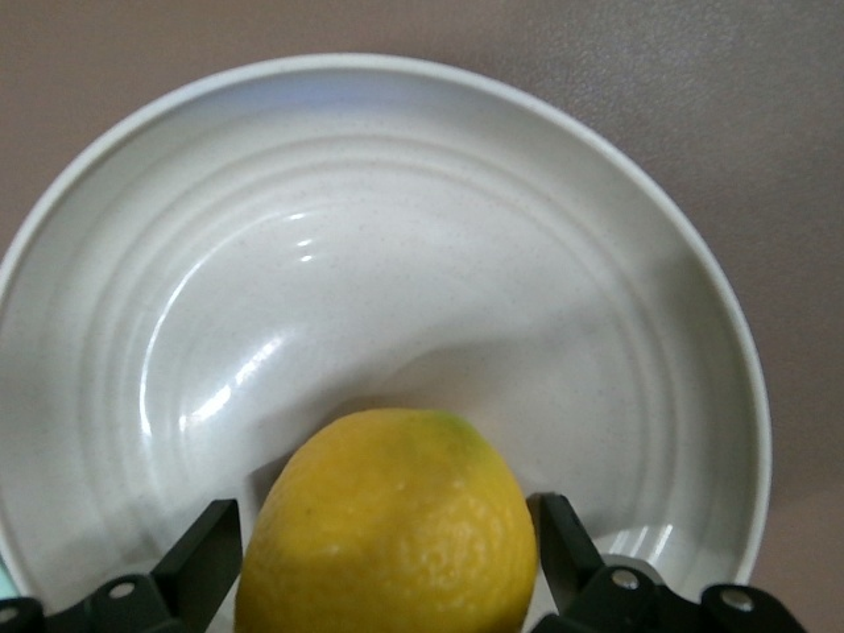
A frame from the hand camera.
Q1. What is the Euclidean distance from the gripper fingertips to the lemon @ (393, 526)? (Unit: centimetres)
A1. 6.9 cm

